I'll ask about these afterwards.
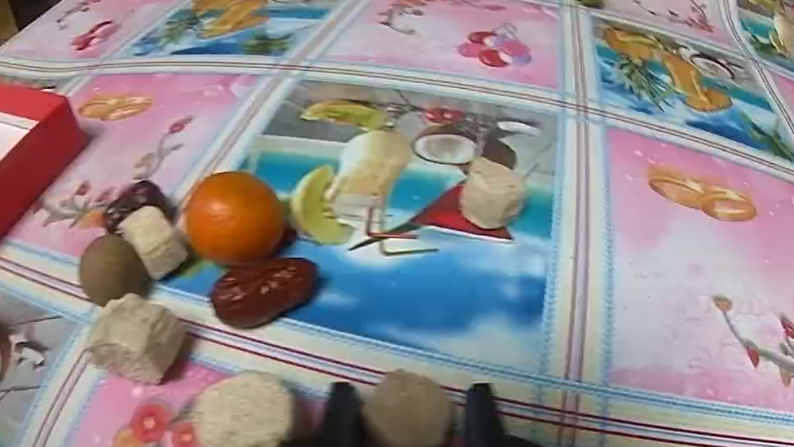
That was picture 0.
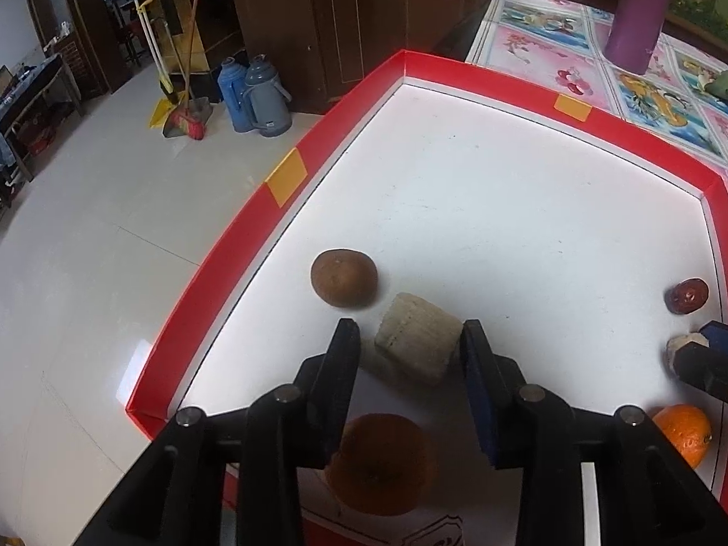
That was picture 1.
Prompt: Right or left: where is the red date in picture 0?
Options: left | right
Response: left

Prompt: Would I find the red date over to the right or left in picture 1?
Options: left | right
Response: right

